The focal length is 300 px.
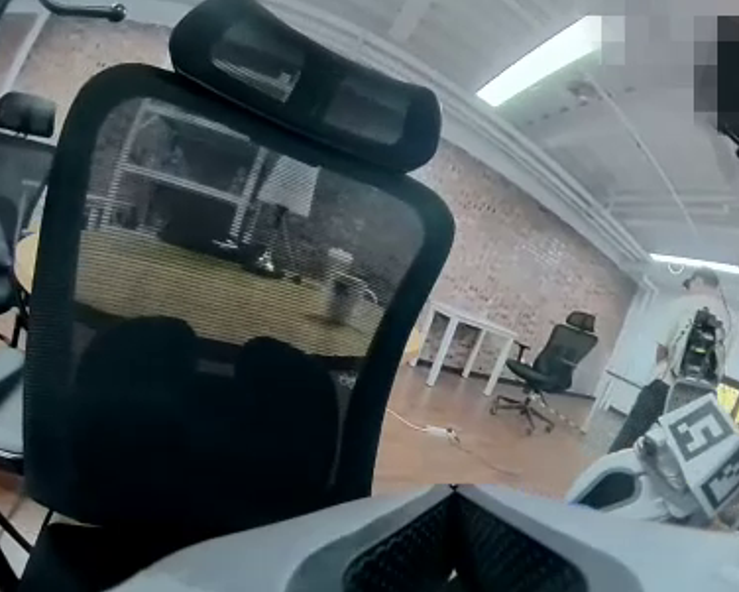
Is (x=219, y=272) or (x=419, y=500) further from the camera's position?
(x=219, y=272)

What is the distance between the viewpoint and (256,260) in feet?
1.159

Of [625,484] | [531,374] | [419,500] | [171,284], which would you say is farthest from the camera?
[531,374]

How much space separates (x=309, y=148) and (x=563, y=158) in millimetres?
3705

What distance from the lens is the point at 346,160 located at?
0.397m

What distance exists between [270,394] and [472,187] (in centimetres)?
331.1

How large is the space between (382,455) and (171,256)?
1.563 m

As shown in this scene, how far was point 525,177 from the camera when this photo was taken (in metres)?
3.135

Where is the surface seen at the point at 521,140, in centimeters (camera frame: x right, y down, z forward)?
(156.0, -175.6, 280.1)

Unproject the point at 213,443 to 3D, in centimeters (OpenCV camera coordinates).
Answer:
(-19.7, 17.0, 32.9)

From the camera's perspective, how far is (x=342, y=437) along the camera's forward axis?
0.395 m

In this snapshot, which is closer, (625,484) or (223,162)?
(625,484)

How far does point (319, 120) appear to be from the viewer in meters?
0.381

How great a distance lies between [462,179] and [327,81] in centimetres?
306.6

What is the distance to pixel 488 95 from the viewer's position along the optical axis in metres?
2.106

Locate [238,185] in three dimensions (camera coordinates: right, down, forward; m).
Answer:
(-0.154, -0.128, 0.343)

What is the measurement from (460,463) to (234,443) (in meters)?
1.685

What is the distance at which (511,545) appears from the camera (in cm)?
5.9

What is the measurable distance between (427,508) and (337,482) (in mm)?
373

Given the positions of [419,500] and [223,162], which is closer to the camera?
[419,500]

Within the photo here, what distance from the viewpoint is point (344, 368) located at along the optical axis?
39.9 cm

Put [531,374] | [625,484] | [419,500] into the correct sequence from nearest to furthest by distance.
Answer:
[419,500] → [625,484] → [531,374]

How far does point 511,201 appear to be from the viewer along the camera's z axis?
127.89 inches
